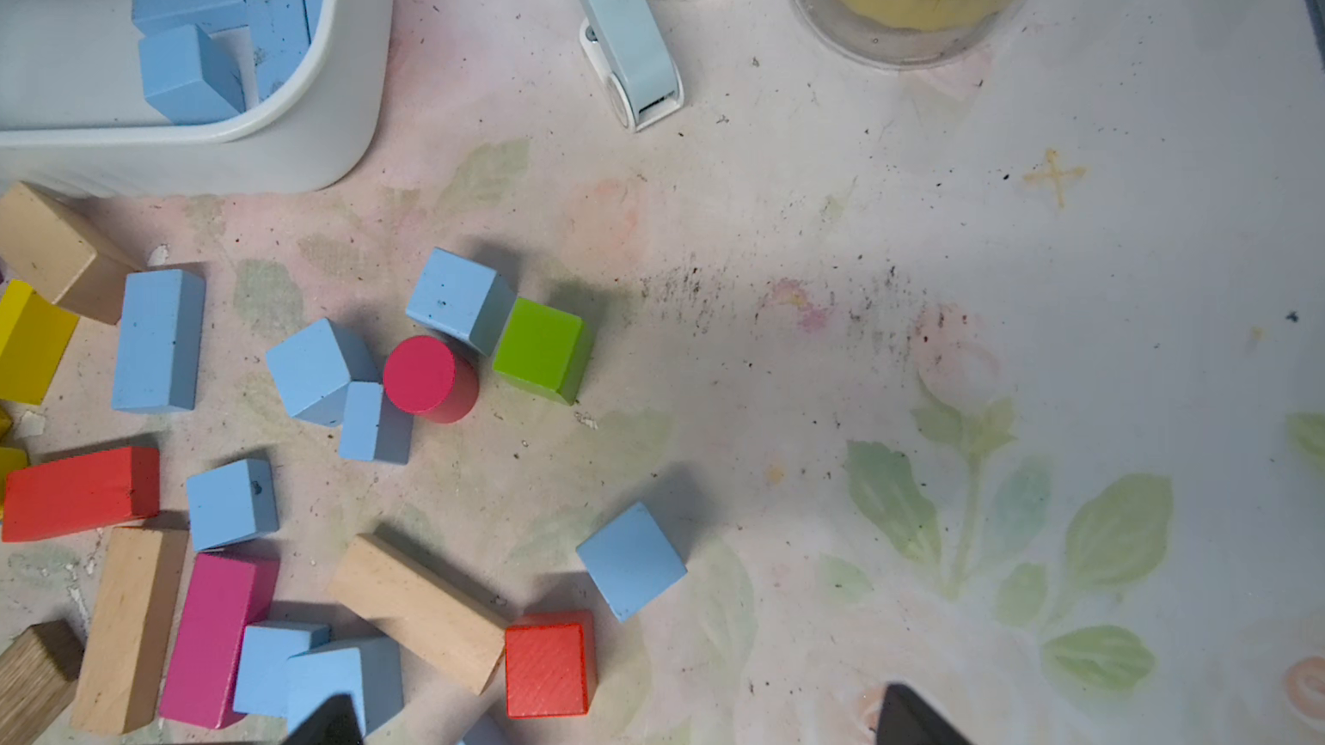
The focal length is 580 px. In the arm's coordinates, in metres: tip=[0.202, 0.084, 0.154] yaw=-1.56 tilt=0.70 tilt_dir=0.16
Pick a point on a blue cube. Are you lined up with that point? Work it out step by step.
Blue cube: at (634, 565)
Where the gripper would land, going straight down: (647, 613)
Offset right in the image ≈ -0.005 m
Offset up in the image ≈ 0.015 m
Image right, in the arm's axes = (cos(yaw), sin(yaw)) = (cos(-1.56), sin(-1.56)) = (0.011, -1.000)
Image up, in the arm's axes = (-sin(yaw), cos(yaw)) = (1.000, 0.011)
Move = offset right × image right + offset up × image up = -0.005 × (0.011, -1.000) + 0.015 × (1.000, 0.011) = (0.015, 0.005) m
Target = tip + move = (0.202, 0.084) + (0.015, 0.005) = (0.217, 0.089) m
Length of the move = √(0.015² + 0.005²) = 0.016 m
Lined up (within 0.02 m)? 0.016 < 0.02, so yes
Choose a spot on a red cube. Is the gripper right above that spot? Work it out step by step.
Red cube: at (549, 640)
Where the gripper would land, going straight down: (647, 613)
Offset right in the image ≈ -0.036 m
Offset up in the image ≈ -0.010 m
Image right, in the arm's axes = (cos(yaw), sin(yaw)) = (cos(-1.56), sin(-1.56)) = (0.011, -1.000)
Image up, in the arm's axes = (-sin(yaw), cos(yaw)) = (1.000, 0.011)
Move = offset right × image right + offset up × image up = -0.036 × (0.011, -1.000) + (-0.010) × (1.000, 0.011) = (-0.010, 0.036) m
Target = tip + move = (0.202, 0.084) + (-0.010, 0.036) = (0.192, 0.120) m
Length of the move = √((-0.010)² + 0.036²) = 0.037 m
Lined up (within 0.02 m)? 0.037 ≥ 0.02, so no
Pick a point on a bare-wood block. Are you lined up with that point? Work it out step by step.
Bare-wood block: at (9, 705)
Where the gripper would land, going straight down: (647, 613)
Offset right in the image ≈ -0.265 m
Offset up in the image ≈ -0.041 m
Image right, in the arm's axes = (cos(yaw), sin(yaw)) = (cos(-1.56), sin(-1.56)) = (0.011, -1.000)
Image up, in the arm's axes = (-sin(yaw), cos(yaw)) = (1.000, 0.011)
Move = offset right × image right + offset up × image up = -0.265 × (0.011, -1.000) + (-0.041) × (1.000, 0.011) = (-0.044, 0.265) m
Target = tip + move = (0.202, 0.084) + (-0.044, 0.265) = (0.158, 0.349) m
Length of the move = √((-0.044)² + 0.265²) = 0.269 m
Lined up (within 0.02 m)? 0.269 ≥ 0.02, so no
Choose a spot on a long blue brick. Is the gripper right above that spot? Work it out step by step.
Long blue brick: at (159, 344)
Where the gripper would land, going straight down: (647, 613)
Offset right in the image ≈ -0.222 m
Offset up in the image ≈ 0.101 m
Image right, in the arm's axes = (cos(yaw), sin(yaw)) = (cos(-1.56), sin(-1.56)) = (0.011, -1.000)
Image up, in the arm's axes = (-sin(yaw), cos(yaw)) = (1.000, 0.011)
Move = offset right × image right + offset up × image up = -0.222 × (0.011, -1.000) + 0.101 × (1.000, 0.011) = (0.099, 0.223) m
Target = tip + move = (0.202, 0.084) + (0.099, 0.223) = (0.301, 0.307) m
Length of the move = √(0.099² + 0.223²) = 0.244 m
Lined up (within 0.02 m)? 0.244 ≥ 0.02, so no
